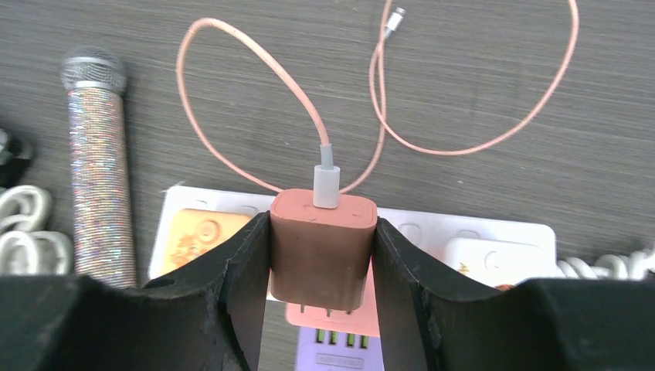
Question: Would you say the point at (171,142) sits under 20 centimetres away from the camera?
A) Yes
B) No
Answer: B

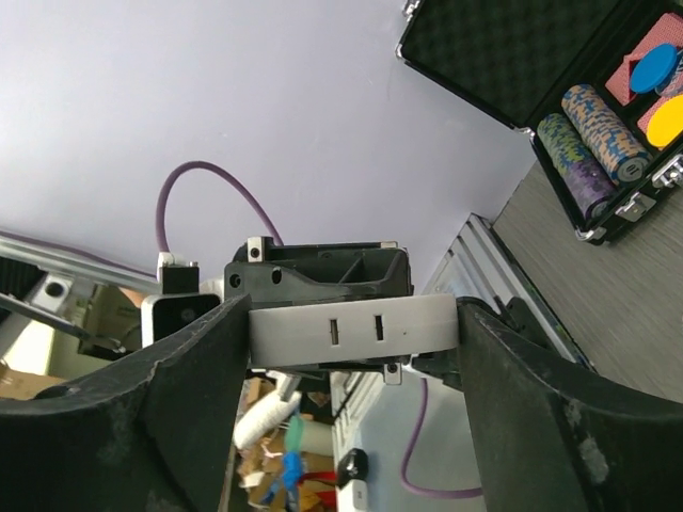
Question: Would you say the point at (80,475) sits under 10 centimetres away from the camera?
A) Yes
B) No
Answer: A

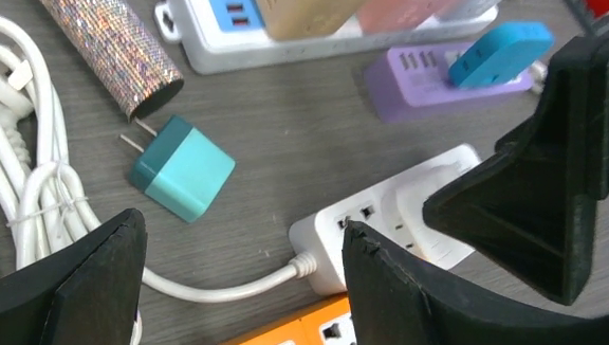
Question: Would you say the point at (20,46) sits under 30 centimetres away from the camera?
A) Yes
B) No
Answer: A

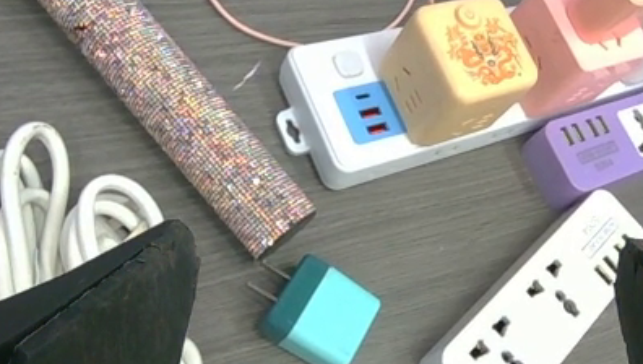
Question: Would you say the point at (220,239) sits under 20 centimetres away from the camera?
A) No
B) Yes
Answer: A

